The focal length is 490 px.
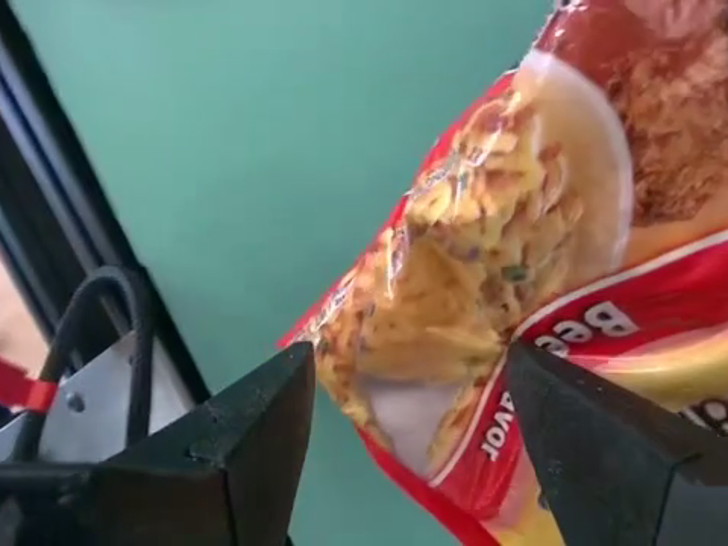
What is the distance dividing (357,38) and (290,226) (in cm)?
6.0

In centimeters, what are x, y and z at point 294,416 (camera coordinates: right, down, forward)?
(-1.2, 2.6, 8.8)

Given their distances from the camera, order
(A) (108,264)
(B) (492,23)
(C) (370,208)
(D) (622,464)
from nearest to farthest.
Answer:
(D) (622,464)
(B) (492,23)
(C) (370,208)
(A) (108,264)

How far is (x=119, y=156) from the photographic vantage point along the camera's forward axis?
0.624 feet

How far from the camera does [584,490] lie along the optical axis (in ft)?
0.250

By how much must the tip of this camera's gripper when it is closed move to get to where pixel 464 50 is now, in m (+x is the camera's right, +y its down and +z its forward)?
(0.014, -0.075, 0.012)

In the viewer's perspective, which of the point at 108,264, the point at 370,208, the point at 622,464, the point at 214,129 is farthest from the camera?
the point at 108,264

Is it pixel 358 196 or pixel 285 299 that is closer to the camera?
pixel 358 196

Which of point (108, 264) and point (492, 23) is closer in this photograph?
point (492, 23)

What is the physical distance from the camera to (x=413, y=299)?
10.2cm

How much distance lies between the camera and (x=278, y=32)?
0.474 ft

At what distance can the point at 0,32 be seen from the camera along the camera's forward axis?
0.199 m

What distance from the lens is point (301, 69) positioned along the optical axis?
144 mm

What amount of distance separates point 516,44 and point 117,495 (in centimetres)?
11.8

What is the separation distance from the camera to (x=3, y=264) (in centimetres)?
23.7

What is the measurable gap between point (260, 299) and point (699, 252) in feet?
0.432

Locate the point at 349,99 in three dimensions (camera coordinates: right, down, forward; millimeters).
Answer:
(-4, -49, 140)

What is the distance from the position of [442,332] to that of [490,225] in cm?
2.5

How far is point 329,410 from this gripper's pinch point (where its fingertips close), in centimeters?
7.3

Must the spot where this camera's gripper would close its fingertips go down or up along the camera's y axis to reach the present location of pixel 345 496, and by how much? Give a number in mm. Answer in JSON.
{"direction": "down", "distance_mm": 62}

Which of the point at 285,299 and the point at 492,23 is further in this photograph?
the point at 285,299

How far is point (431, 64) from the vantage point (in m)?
0.126

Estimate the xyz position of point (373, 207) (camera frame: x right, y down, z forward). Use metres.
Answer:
(0.003, -0.019, 0.144)

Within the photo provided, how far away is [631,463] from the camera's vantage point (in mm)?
64

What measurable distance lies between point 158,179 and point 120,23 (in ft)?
0.179

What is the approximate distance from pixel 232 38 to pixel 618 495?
0.154 meters

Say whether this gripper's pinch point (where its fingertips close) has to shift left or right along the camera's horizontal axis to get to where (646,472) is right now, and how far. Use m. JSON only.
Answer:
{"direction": "right", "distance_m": 0.025}
